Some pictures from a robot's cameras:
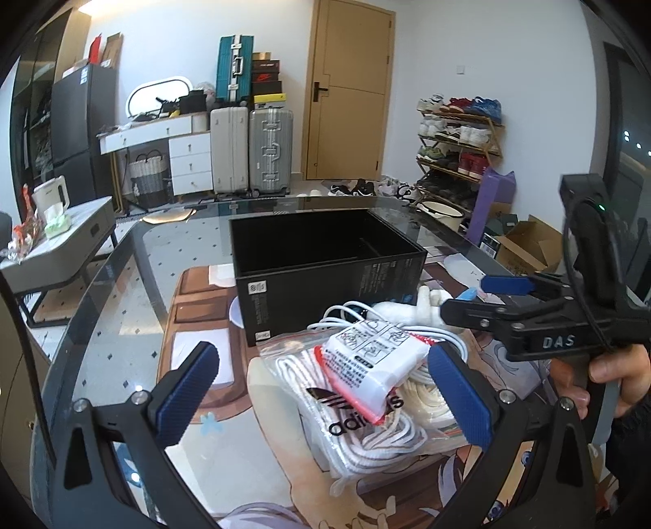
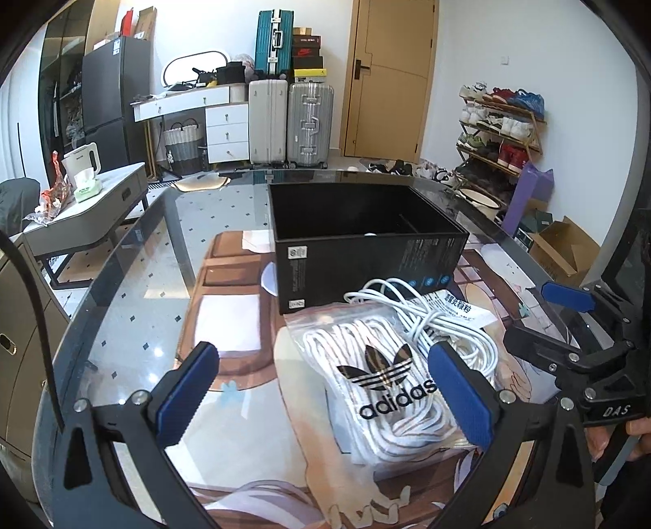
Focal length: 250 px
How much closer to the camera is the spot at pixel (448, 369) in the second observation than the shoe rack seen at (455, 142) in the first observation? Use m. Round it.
1.27 meters

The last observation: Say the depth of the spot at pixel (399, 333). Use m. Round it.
0.16 meters

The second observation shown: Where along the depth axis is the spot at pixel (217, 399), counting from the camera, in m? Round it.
0.14 meters

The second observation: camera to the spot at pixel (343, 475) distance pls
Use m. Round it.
0.11 meters

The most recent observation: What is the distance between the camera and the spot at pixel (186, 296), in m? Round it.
0.22 meters

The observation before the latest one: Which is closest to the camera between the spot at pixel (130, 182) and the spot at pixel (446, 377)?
the spot at pixel (446, 377)

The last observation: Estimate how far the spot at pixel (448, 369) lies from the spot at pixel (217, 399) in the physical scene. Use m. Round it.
0.15 meters

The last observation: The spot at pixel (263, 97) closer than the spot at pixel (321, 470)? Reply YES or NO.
NO

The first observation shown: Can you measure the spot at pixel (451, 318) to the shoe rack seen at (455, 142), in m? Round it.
1.69 meters

